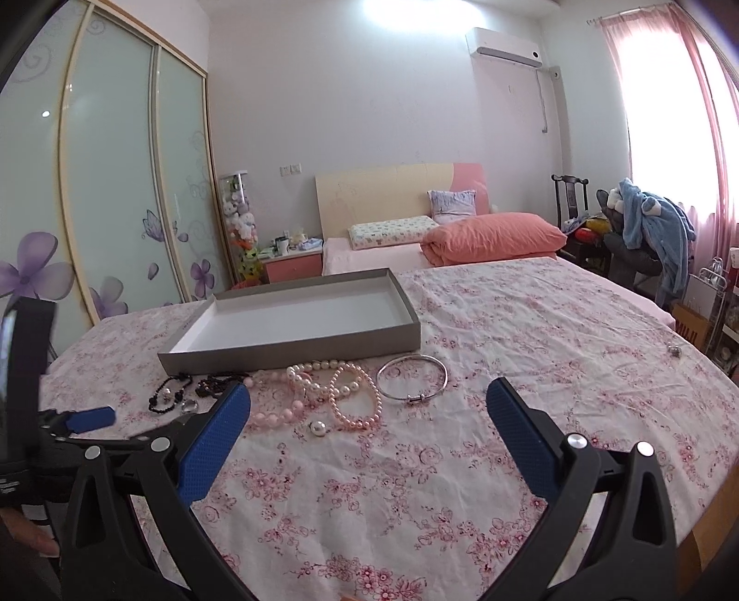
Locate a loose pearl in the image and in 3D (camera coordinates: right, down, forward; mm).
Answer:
[318, 428], at (-40, 103, 212)

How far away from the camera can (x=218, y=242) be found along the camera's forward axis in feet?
6.99

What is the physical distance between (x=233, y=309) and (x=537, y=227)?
137.8cm

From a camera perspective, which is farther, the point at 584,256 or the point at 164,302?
the point at 584,256

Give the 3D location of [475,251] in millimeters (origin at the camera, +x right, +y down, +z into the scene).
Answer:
(486, -223, 1221)

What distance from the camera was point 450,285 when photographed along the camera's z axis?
470 mm

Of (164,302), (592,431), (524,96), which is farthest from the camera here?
(524,96)

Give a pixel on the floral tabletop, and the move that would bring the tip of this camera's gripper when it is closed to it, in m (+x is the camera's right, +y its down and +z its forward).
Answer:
[532,333], offset (0.198, 0.003, 0.176)

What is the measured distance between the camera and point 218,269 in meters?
2.10

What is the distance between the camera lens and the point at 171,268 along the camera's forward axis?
4.702ft

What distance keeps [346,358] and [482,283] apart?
0.932ft

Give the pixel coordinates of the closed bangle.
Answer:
(412,377)

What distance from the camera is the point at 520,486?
140 mm

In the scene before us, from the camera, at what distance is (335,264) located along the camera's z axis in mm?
1712

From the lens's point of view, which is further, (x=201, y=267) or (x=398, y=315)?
(x=201, y=267)

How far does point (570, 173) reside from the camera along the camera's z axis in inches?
88.86

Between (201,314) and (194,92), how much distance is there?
2.35m

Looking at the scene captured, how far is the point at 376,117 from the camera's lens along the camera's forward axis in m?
2.05

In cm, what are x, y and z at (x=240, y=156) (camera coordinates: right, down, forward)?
(-109.2, -122.6, 202.8)

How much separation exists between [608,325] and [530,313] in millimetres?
122
